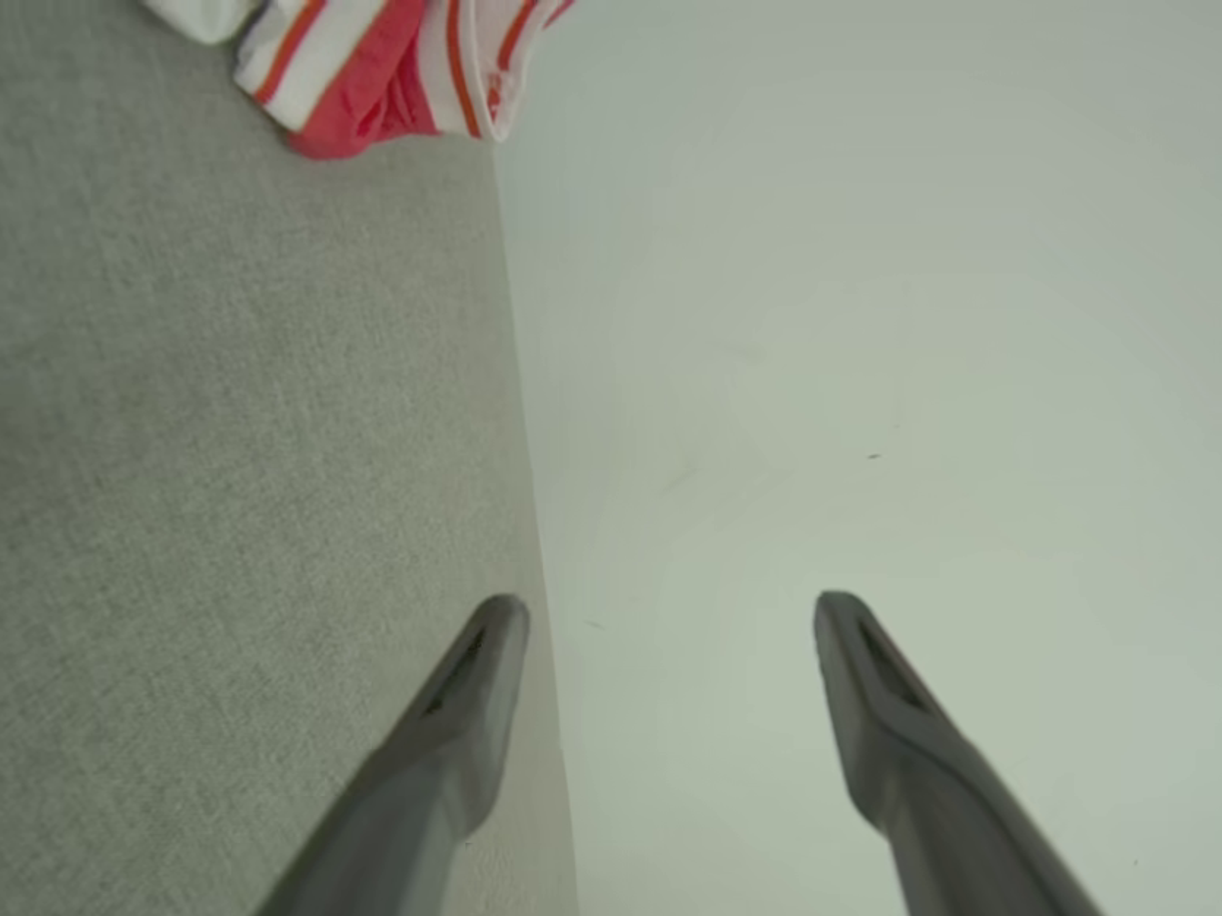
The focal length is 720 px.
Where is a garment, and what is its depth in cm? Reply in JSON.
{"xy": [369, 70], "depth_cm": 16.5}
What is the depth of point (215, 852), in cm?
15.6
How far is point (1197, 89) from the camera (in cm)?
47.5
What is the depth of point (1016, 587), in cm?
65.7
